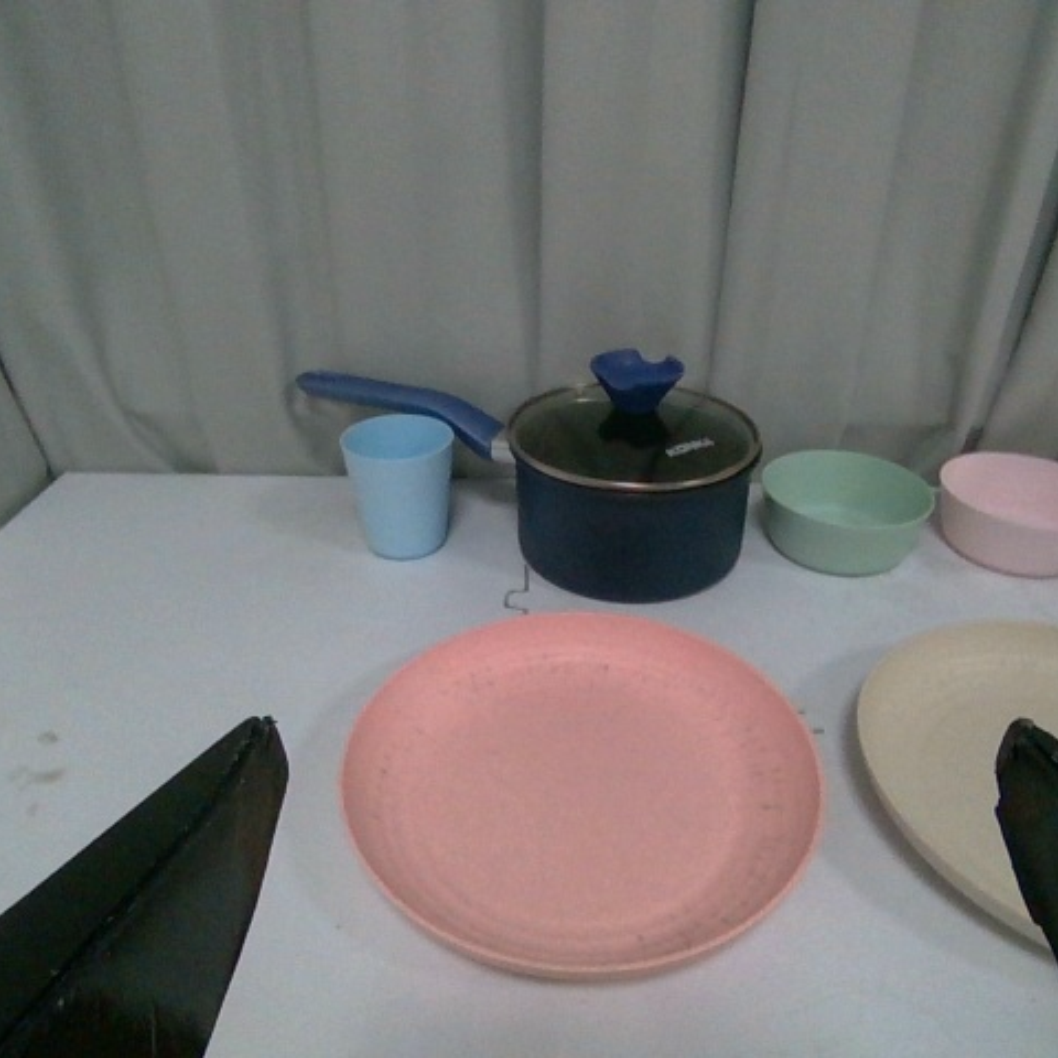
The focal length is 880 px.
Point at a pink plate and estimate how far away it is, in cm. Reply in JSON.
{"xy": [583, 787], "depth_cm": 44.4}
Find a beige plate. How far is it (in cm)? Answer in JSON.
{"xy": [1017, 684], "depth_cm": 48.7}
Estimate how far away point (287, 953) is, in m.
0.363
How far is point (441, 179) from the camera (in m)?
0.572
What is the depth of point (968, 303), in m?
0.619
